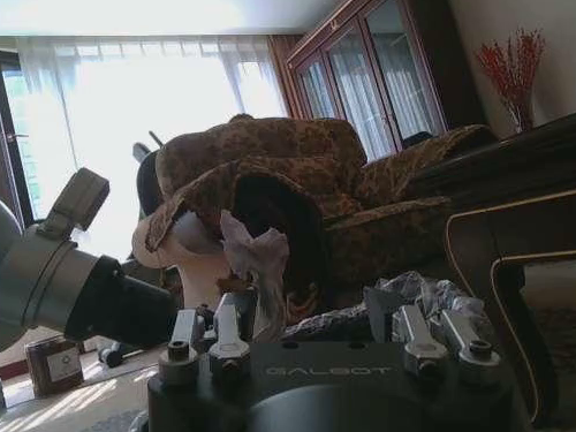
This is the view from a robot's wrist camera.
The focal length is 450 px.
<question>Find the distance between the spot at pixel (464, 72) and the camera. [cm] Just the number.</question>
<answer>301</answer>
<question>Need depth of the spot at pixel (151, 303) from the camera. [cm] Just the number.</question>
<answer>35</answer>
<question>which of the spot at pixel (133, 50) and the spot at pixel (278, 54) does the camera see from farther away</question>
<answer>spot at pixel (278, 54)</answer>
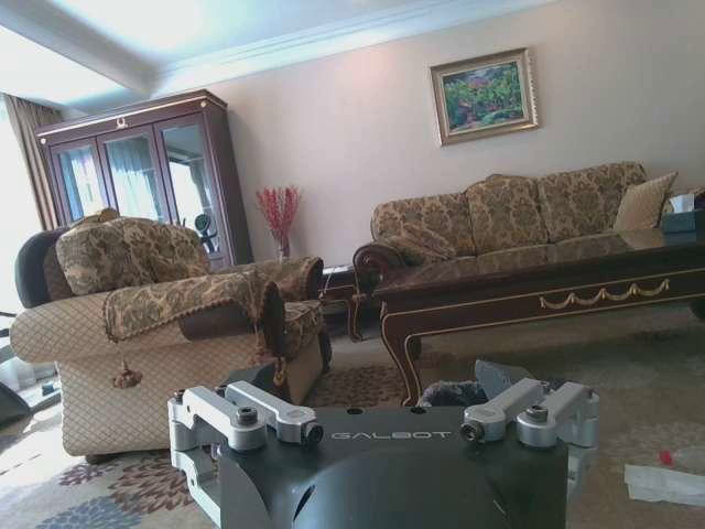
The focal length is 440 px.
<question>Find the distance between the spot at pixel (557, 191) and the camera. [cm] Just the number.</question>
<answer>324</answer>
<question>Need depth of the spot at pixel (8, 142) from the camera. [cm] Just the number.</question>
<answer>346</answer>
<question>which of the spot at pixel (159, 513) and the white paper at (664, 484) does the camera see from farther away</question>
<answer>spot at pixel (159, 513)</answer>
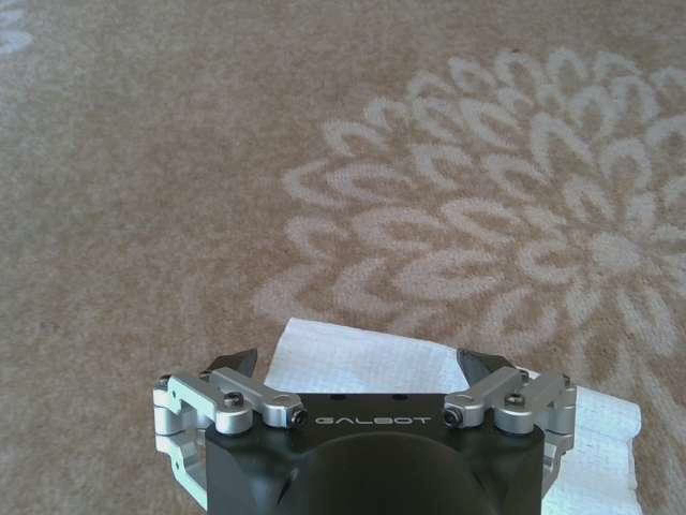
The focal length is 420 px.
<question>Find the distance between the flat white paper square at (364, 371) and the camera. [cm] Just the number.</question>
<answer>21</answer>
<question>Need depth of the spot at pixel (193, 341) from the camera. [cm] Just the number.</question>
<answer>25</answer>
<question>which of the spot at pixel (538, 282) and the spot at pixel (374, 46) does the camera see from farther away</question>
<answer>spot at pixel (374, 46)</answer>
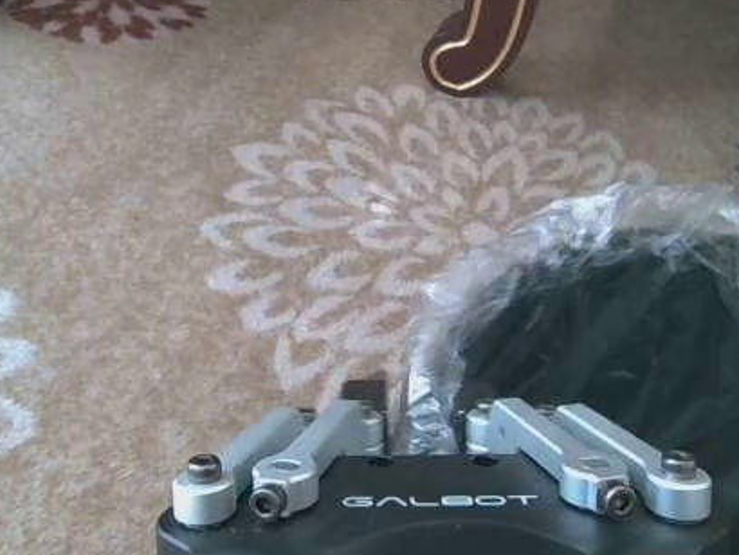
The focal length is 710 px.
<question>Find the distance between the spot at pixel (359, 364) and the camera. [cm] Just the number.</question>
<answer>51</answer>
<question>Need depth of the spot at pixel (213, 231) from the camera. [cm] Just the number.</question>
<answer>57</answer>
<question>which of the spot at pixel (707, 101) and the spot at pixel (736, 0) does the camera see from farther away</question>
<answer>spot at pixel (736, 0)</answer>
